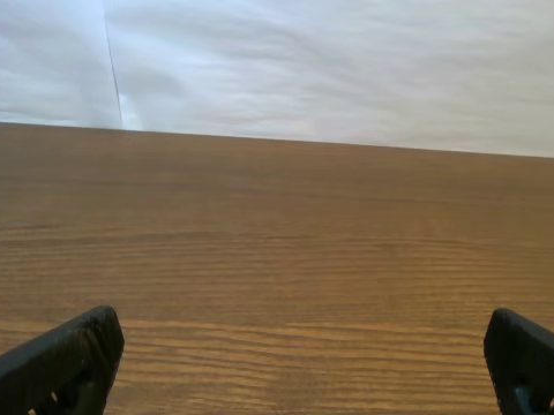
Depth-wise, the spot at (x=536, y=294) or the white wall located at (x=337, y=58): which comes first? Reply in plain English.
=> The closer one is the spot at (x=536, y=294).
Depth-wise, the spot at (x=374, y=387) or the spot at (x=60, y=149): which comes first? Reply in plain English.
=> The closer one is the spot at (x=374, y=387).
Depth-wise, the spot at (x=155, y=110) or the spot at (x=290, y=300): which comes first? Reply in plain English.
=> The closer one is the spot at (x=290, y=300).
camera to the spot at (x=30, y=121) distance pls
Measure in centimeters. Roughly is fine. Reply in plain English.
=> Maybe 62 cm.
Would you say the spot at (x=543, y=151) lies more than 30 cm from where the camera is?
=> Yes
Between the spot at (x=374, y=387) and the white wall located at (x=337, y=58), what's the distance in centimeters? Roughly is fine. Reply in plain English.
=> approx 46 cm
